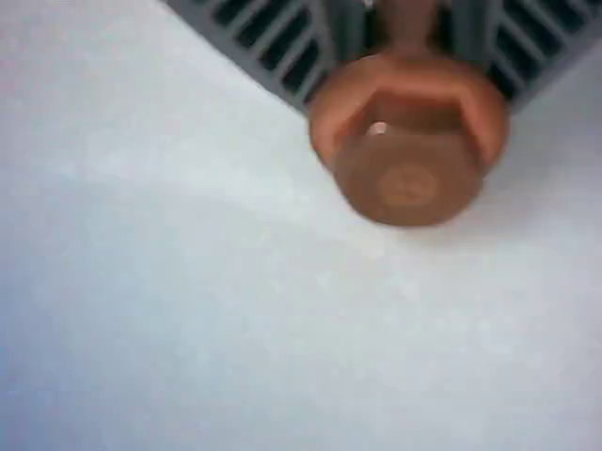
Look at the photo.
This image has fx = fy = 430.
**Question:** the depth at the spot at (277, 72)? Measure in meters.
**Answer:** 0.075

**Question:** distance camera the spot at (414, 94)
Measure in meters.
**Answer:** 0.069

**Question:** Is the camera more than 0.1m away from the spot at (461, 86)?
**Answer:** No

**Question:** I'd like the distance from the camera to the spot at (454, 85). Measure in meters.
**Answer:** 0.069

